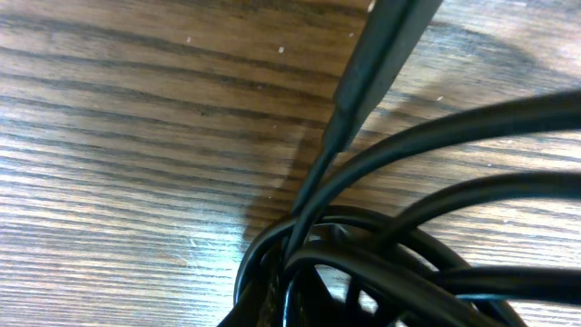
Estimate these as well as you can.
Which is further into the scene, pixel x=179, y=271 or pixel x=76, y=159? -> pixel x=179, y=271
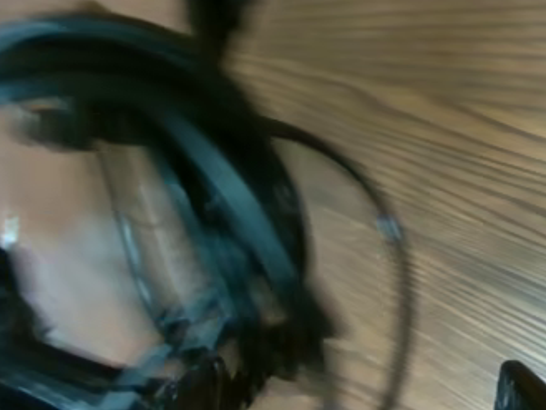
Which is further into the scene, pixel x=329, y=83 or pixel x=141, y=342? -> pixel x=141, y=342
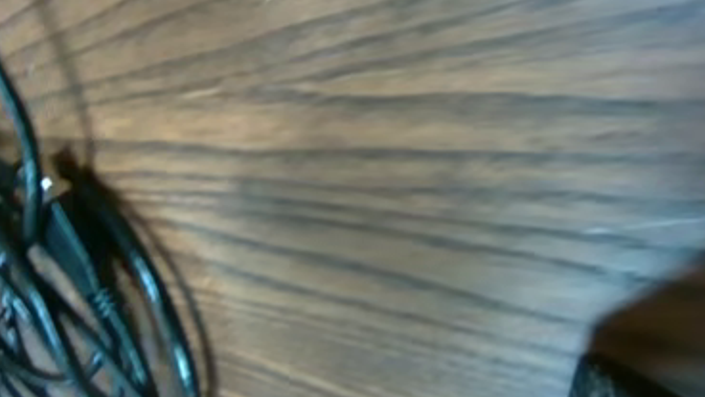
Which is further into the scene, pixel x=211, y=353 or pixel x=257, y=27? -> pixel x=211, y=353
